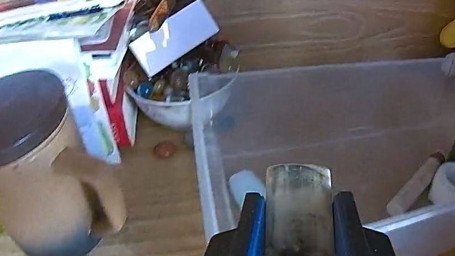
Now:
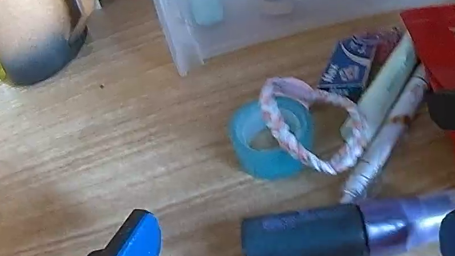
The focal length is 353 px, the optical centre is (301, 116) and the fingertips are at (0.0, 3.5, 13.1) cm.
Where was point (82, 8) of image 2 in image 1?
[106, 212]
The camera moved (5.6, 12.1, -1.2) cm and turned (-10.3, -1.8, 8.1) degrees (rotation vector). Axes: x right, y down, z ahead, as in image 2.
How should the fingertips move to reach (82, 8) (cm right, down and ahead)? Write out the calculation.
In image 1: (106, 212)
Lens distortion: too large to triangulate
Depth by eye ≈ 20.6 cm
Right of the camera ≈ -15.5 cm
Down from the camera ≈ -7.6 cm
Offset = (right, down, depth) - fingertips = (-15.5, -7.6, 20.6) - (0.0, 3.5, 13.1) = (-15.5, -11.1, 7.5) cm
Between the fingers? no
